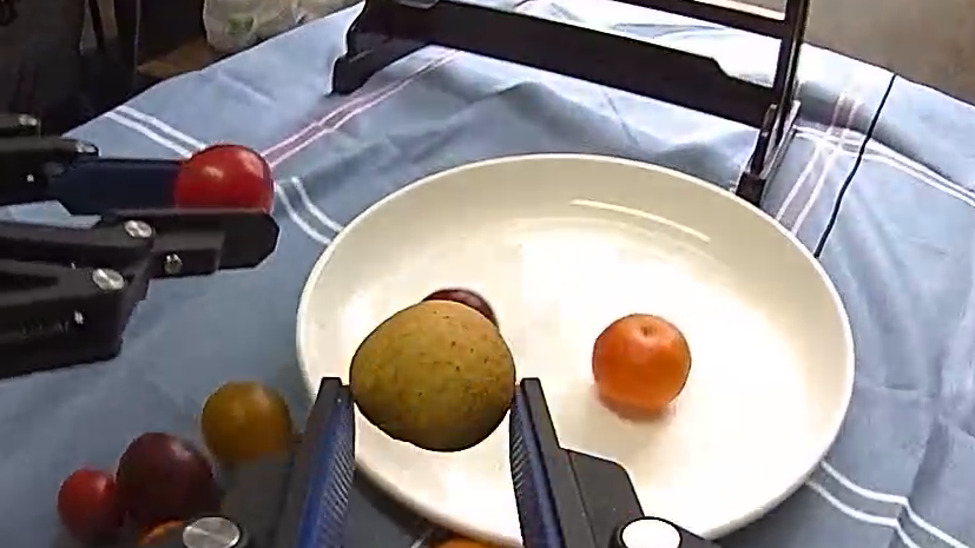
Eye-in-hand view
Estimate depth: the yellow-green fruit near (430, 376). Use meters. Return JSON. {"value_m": 0.114}
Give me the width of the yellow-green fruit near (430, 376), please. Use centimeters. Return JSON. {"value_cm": 2.6}
